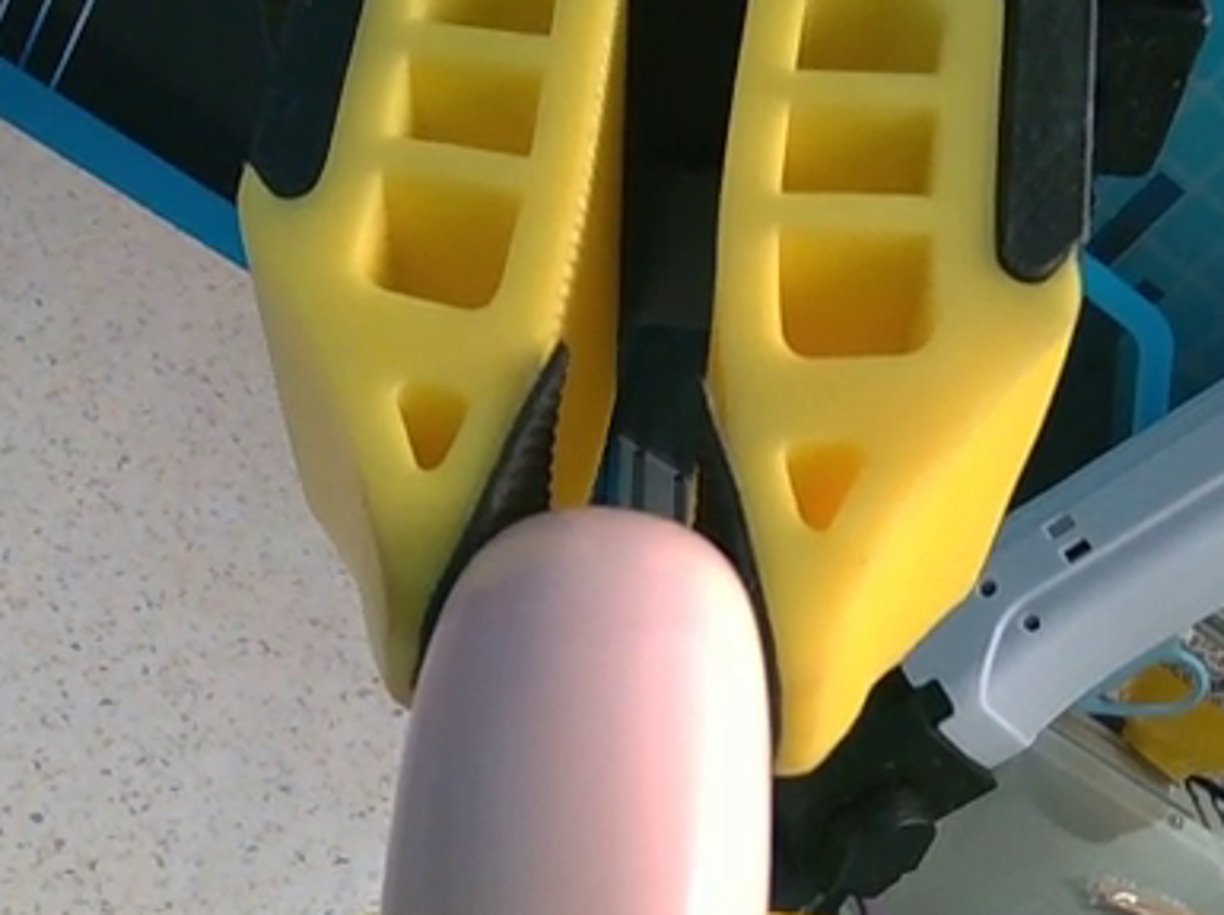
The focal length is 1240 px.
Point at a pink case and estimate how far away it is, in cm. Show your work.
Position in the image: (577, 843)
Opposite edges: (387, 893), (765, 905)
Apparent size = sqrt((765 - 387)^2 + (905 - 893)^2) = 378 px
Physical size ≈ 1.9 cm
Depth = focal length * physical size / apparent size = 1240 * 1.9 / 378 = 6.2 cm
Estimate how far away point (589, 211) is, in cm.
9.3
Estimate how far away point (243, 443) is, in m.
0.534
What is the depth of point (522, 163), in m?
0.090
